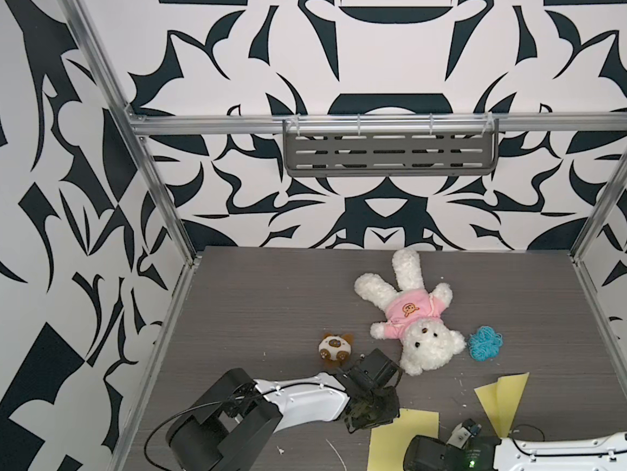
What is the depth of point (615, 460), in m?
0.469
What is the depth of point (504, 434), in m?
0.880
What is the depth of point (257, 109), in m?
0.929
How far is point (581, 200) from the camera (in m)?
1.145
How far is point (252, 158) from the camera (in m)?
1.020
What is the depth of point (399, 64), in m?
0.863
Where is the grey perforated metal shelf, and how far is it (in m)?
(354, 146), 0.947 m
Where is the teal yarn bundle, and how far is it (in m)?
(485, 345), 1.000 m
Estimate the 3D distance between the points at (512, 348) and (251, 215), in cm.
79.4
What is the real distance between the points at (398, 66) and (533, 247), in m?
0.694
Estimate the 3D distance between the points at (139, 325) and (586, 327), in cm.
114.4
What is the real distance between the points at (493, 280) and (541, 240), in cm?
20.6
